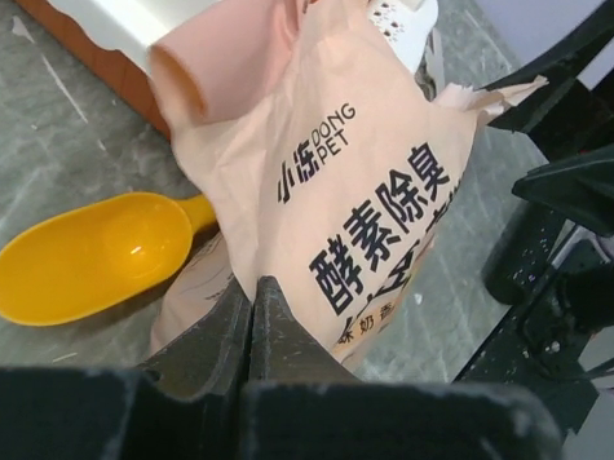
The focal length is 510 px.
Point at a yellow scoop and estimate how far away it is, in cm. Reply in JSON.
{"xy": [106, 251], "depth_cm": 31.2}
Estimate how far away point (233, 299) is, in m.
0.119
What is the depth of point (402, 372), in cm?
41.4
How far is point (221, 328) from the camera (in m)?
0.099
